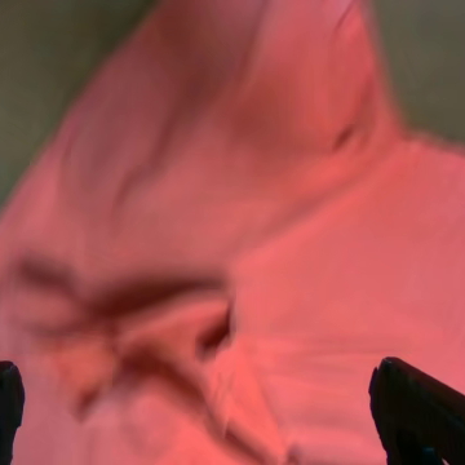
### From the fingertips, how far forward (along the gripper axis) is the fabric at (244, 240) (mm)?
About 188 millimeters.

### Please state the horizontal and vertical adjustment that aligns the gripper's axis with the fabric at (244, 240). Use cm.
Right 3.3 centimeters; down 6.1 centimeters.

